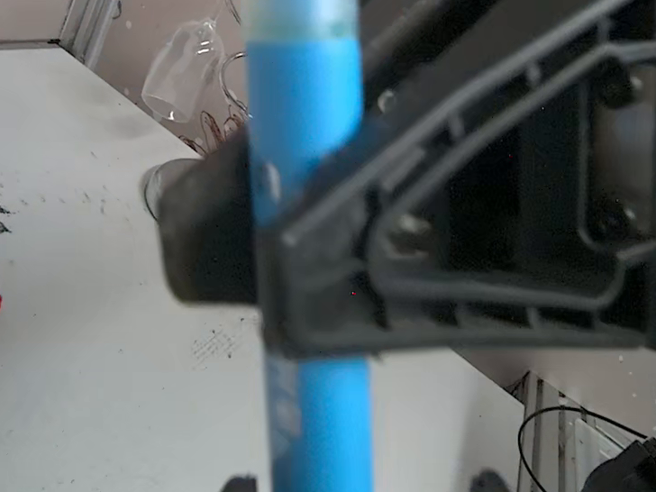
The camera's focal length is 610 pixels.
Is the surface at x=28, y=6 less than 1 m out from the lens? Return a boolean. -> True
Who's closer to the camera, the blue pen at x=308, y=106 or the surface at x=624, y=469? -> blue pen at x=308, y=106
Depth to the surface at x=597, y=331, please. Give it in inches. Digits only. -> 4.1
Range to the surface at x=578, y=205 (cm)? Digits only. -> 10.3
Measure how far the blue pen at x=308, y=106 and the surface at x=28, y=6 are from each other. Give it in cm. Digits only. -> 82.3
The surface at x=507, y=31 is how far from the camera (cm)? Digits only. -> 8.6
